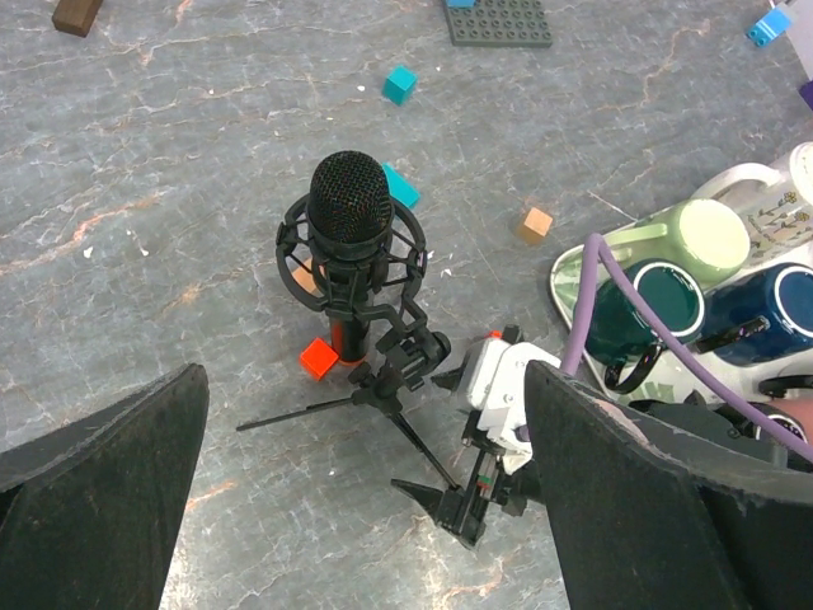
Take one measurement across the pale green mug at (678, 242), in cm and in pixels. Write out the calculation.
Physical size ≈ 7.5 cm
Edges: (664, 210), (697, 283)
Apparent size = sqrt((697 - 664)^2 + (283 - 210)^2) = 80 px
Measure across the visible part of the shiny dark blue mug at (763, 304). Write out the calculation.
Physical size ≈ 8.4 cm
Edges: (753, 273), (780, 358)
Apparent size = sqrt((780 - 753)^2 + (358 - 273)^2) = 89 px
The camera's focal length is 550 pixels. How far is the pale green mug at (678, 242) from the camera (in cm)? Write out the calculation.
Distance = focal length * physical size / apparent size = 550 * 7.5 / 80 = 51.6 cm
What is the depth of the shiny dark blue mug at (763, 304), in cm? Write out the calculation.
Distance = focal length * physical size / apparent size = 550 * 8.4 / 89 = 51.9 cm
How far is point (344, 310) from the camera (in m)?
0.350
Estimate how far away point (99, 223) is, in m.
0.495
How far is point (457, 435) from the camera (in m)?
0.498
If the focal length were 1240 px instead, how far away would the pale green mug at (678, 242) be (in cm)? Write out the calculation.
Distance = focal length * physical size / apparent size = 1240 * 7.5 / 80 = 116.2 cm
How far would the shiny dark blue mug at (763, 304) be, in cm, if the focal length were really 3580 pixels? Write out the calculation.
Distance = focal length * physical size / apparent size = 3580 * 8.4 / 89 = 337.9 cm
